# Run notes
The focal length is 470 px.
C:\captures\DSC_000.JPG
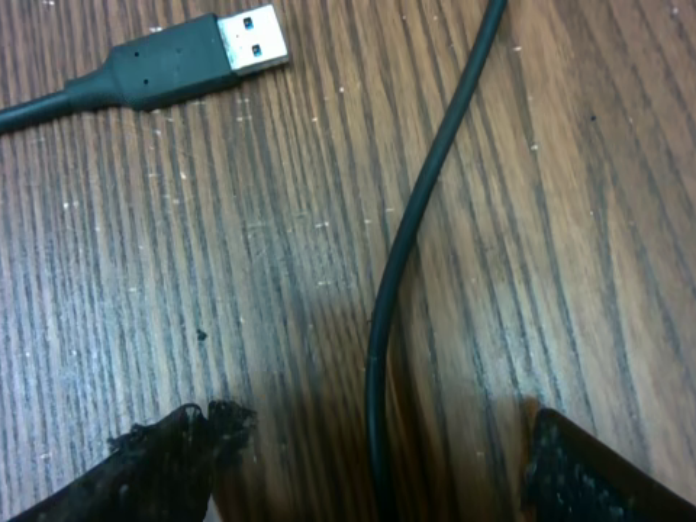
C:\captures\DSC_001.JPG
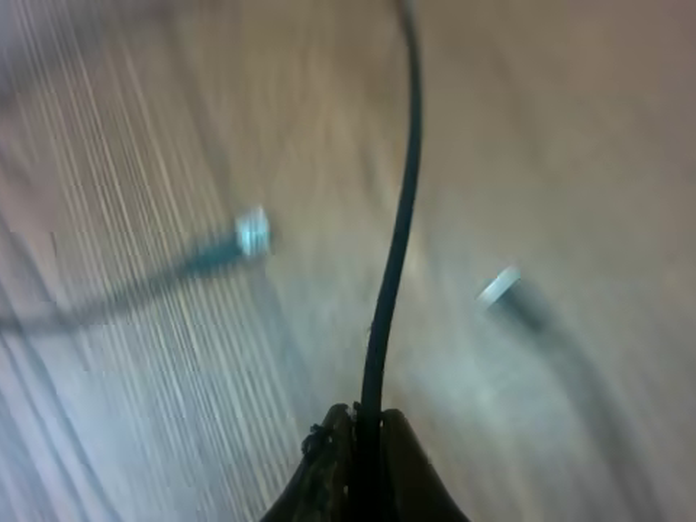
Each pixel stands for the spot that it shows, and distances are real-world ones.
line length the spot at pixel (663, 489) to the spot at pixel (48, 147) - 33 cm
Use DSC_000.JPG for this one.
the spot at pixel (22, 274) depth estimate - 11 cm
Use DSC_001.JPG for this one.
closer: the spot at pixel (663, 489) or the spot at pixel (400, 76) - the spot at pixel (663, 489)
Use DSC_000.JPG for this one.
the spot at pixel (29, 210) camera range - 11 cm
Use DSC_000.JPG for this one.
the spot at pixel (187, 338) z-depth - 11 cm
